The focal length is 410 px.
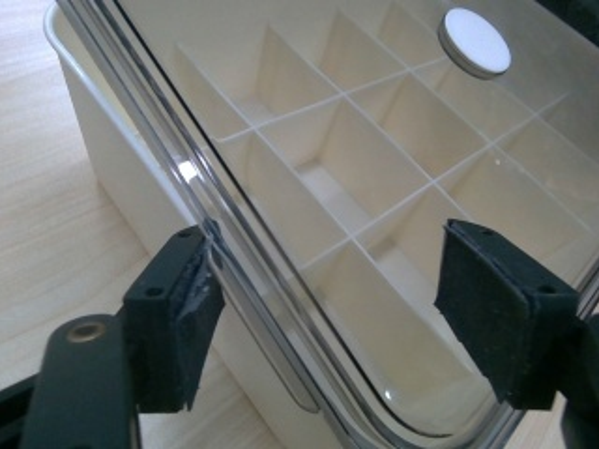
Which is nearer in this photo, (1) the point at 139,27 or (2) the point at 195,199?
(2) the point at 195,199

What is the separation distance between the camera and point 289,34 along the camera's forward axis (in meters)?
0.24

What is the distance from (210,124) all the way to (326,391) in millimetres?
153

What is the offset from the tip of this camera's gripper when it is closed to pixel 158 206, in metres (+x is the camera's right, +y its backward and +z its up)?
(-0.050, -0.005, 0.012)

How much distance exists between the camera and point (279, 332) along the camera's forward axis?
3.08 inches

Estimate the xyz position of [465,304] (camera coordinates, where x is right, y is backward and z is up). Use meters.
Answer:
(0.037, -0.091, -0.018)

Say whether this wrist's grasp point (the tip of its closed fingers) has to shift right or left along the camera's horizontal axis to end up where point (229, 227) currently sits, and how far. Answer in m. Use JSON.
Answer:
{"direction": "left", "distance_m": 0.023}

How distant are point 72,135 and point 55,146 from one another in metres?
0.01

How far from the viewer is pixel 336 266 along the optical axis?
16.4 centimetres

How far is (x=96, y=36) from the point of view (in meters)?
0.10

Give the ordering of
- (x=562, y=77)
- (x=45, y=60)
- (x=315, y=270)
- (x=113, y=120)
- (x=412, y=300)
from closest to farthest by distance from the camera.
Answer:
(x=113, y=120) < (x=315, y=270) < (x=412, y=300) < (x=45, y=60) < (x=562, y=77)

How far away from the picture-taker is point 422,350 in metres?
0.15

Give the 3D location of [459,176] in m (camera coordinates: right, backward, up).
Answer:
(0.086, -0.219, 0.026)

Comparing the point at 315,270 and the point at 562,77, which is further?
the point at 562,77

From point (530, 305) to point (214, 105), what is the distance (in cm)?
15.9

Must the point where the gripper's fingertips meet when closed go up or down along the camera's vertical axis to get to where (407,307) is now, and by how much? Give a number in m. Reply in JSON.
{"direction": "down", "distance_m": 0.024}

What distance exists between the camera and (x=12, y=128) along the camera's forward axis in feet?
0.65

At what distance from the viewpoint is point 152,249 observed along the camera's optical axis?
170 mm

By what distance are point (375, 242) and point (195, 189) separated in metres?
0.13

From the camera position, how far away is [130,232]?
0.608ft

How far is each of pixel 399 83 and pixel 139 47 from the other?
178 mm

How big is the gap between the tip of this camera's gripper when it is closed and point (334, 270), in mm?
56

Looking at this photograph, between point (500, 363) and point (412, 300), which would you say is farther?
point (412, 300)

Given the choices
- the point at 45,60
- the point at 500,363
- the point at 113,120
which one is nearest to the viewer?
the point at 500,363

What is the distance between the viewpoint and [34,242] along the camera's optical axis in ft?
0.56

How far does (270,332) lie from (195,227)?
3.0 centimetres

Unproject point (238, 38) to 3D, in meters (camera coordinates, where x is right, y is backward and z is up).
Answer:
(-0.032, -0.212, 0.098)
